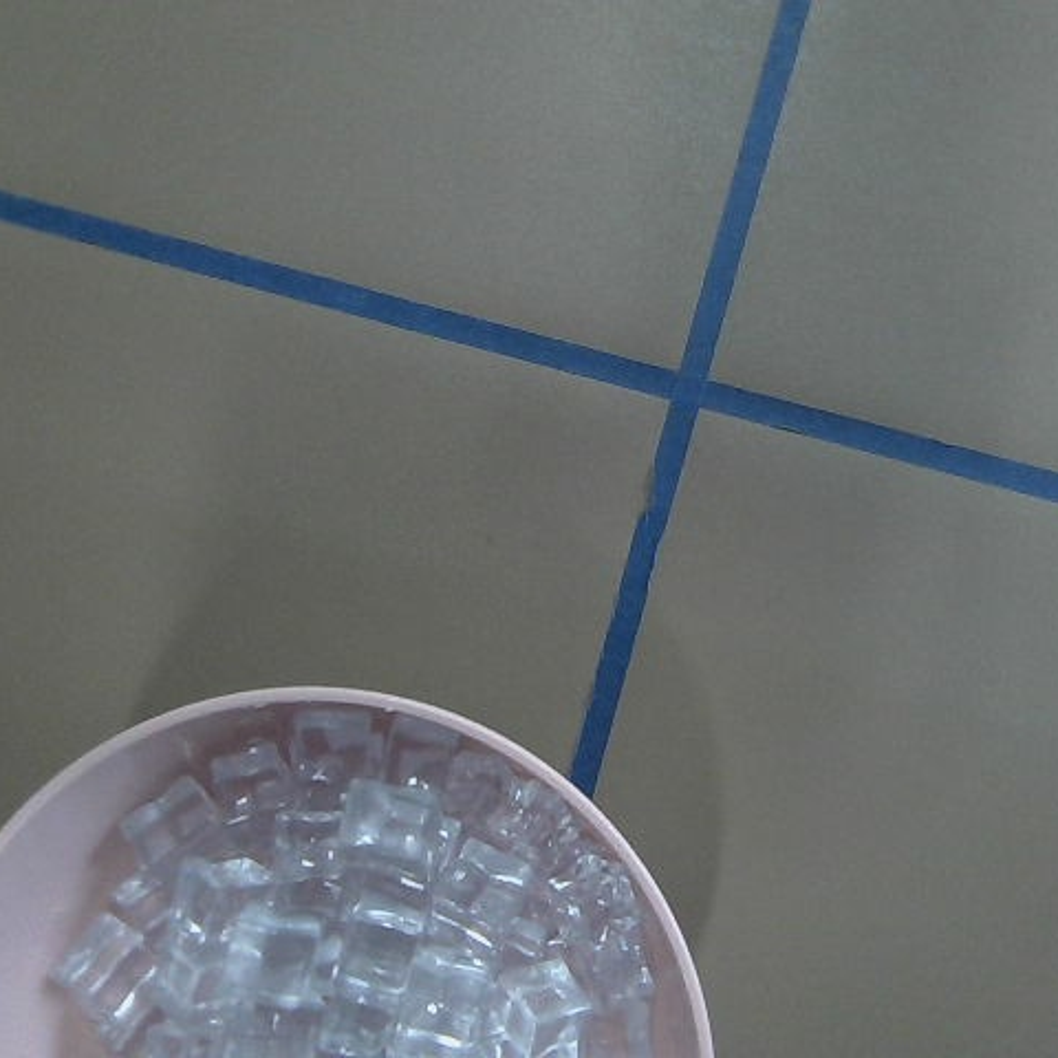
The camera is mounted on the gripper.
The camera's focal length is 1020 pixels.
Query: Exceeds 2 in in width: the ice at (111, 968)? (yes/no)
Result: no
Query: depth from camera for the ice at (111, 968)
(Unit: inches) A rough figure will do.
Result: The camera is 12 in from the ice at (111, 968).
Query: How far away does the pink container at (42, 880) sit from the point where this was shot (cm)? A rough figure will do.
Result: Approximately 28 cm.
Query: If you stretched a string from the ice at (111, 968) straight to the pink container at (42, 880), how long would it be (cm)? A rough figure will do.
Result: Somewhere around 4 cm.
